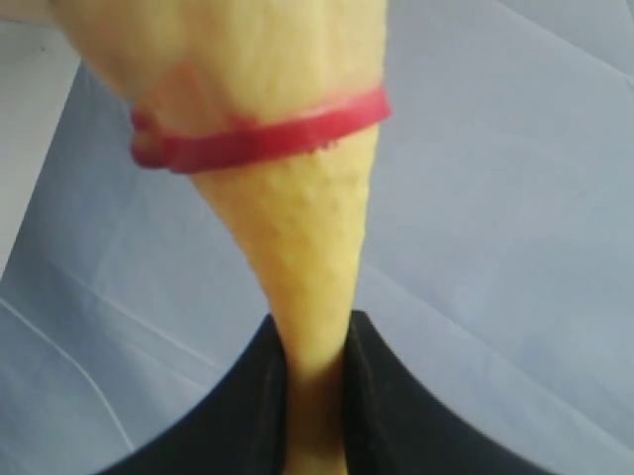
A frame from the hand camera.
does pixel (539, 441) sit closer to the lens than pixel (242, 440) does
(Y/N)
N.
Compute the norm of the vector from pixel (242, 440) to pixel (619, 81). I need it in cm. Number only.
41.9
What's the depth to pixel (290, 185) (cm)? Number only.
7.9
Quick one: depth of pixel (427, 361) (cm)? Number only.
46.3
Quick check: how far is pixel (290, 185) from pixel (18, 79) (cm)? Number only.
33.9
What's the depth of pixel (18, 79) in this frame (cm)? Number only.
33.7
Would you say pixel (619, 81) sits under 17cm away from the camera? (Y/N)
N.
